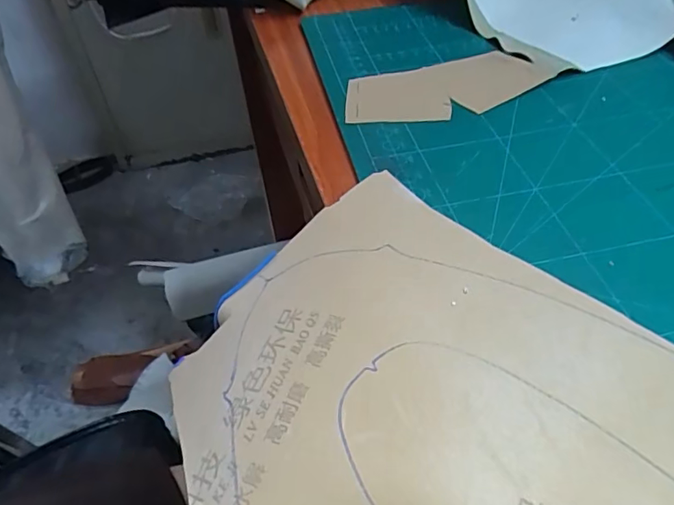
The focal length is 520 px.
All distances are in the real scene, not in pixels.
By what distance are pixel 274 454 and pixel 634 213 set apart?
8.47 inches

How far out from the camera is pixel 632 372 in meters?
0.21

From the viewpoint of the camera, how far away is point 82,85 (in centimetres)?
133.8

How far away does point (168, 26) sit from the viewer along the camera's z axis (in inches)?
45.37

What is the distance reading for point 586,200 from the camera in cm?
27.8

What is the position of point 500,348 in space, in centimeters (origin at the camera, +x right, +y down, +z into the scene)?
(6.8, 4.0, 21.7)

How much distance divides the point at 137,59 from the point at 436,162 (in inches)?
46.34

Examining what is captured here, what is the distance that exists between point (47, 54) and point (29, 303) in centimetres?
61.5

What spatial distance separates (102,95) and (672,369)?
145.1cm

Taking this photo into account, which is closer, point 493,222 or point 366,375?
point 366,375

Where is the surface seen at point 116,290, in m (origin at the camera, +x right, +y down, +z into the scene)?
(-0.514, 0.089, 1.210)

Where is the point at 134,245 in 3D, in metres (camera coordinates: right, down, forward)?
(-0.534, -0.018, 1.368)

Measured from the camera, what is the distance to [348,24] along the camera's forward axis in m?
0.45

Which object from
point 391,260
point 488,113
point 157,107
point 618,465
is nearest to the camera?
point 618,465

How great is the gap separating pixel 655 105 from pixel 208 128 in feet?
4.03

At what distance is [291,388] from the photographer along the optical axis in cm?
21.7

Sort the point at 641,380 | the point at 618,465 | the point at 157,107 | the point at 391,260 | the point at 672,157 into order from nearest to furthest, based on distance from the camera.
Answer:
the point at 618,465 → the point at 641,380 → the point at 391,260 → the point at 672,157 → the point at 157,107

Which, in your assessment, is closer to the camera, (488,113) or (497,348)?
(497,348)

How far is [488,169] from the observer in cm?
29.6

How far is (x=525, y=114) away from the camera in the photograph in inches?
13.28

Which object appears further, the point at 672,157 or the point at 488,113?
the point at 488,113

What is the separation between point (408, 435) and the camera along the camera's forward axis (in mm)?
195

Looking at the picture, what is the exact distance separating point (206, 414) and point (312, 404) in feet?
0.17
